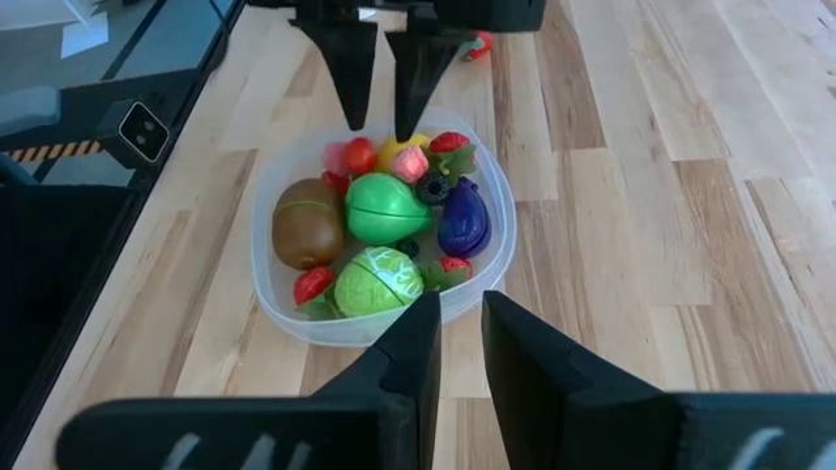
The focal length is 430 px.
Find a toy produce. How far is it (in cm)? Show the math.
Location: (308, 223)
Opposite edges: (308, 179), (308, 268)
Size in pixels = 268 - 179 = 89 px
Real size: about 6.4 cm
Distance from the camera = focal length * real size / size in pixels = 430 * 6.4 / 89 = 30.9 cm
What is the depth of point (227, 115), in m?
0.433
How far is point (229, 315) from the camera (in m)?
0.306
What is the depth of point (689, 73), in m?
0.372
